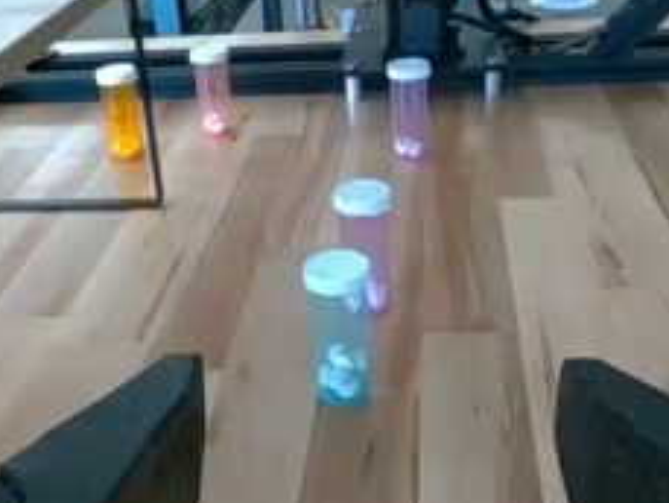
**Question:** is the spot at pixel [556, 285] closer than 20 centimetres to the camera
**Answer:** no

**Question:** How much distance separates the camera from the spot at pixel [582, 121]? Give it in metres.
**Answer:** Roughly 0.663 metres.

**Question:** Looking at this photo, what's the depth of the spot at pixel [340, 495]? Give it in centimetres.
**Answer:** Close to 35.1 centimetres.

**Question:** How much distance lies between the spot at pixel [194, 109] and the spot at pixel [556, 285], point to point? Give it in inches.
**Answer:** Around 14.6 inches, point to point.

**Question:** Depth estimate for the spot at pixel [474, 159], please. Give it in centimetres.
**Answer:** Somewhere near 61.8 centimetres.

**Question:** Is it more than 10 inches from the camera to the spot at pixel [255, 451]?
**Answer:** yes

